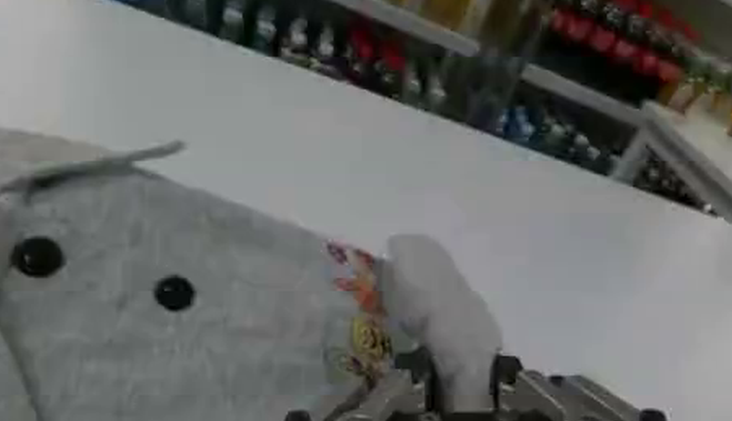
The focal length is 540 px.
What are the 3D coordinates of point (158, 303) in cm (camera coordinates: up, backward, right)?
(-3.8, -22.9, -8.4)

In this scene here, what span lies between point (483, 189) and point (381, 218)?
13.4 centimetres

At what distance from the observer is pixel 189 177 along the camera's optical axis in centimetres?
32.1

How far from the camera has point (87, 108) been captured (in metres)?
0.34

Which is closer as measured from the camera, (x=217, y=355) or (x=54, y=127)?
(x=217, y=355)

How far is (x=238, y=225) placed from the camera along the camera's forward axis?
27.1cm

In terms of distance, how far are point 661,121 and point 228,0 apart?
1005mm

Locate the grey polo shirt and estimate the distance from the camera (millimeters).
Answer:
[148,334], 217 millimeters

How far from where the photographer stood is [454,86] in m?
1.36

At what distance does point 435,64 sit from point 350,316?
1.31 m

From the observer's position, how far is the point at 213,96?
41.4 cm

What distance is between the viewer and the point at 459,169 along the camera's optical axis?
18.40 inches

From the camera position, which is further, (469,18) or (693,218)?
(469,18)

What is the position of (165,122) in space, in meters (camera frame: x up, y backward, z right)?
(0.055, -0.360, -0.126)

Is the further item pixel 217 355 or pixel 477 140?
pixel 477 140

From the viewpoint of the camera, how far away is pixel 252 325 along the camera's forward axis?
23.4cm

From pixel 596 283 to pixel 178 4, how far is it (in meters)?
1.13

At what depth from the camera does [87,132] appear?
322 mm
